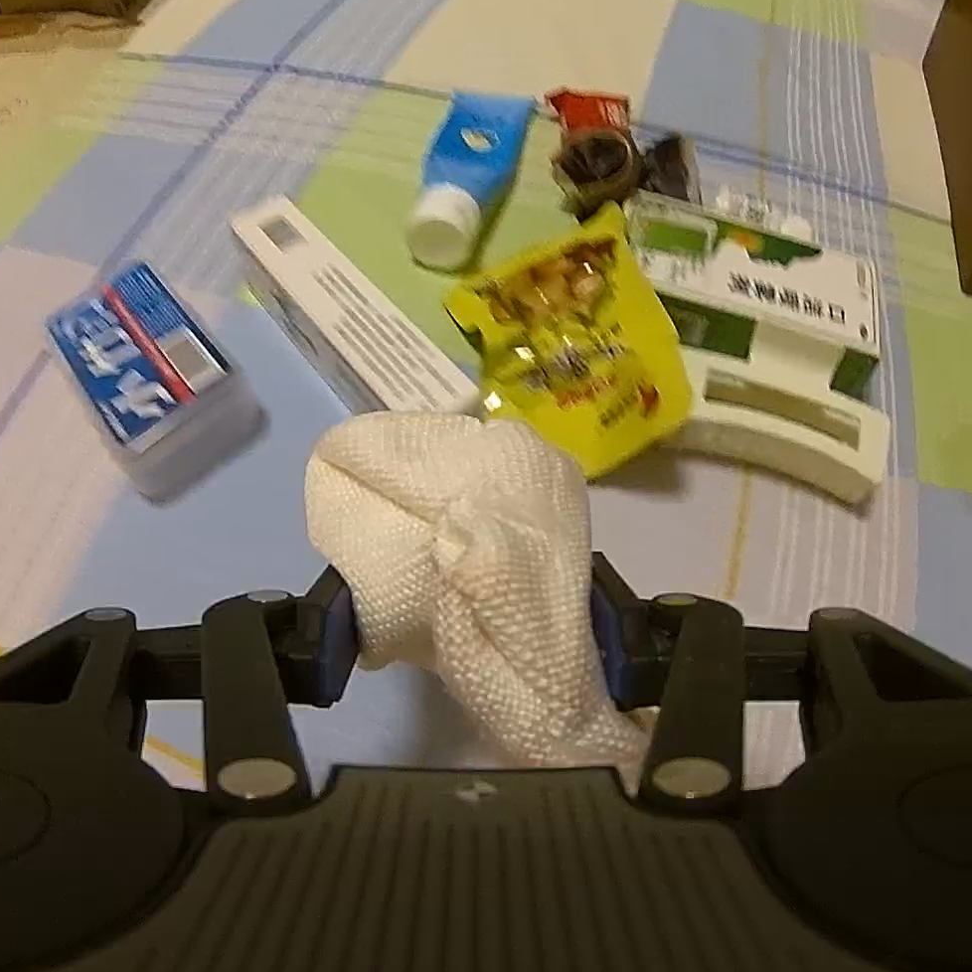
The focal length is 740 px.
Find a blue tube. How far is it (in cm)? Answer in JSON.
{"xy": [469, 174], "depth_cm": 32.1}
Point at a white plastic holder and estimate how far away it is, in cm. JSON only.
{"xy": [784, 432], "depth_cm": 23.9}
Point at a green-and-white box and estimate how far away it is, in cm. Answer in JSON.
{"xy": [772, 293], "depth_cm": 27.2}
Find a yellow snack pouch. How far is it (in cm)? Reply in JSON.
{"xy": [573, 353], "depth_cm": 25.7}
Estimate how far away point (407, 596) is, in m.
0.126
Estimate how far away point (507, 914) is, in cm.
4.5
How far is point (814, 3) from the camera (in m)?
0.476
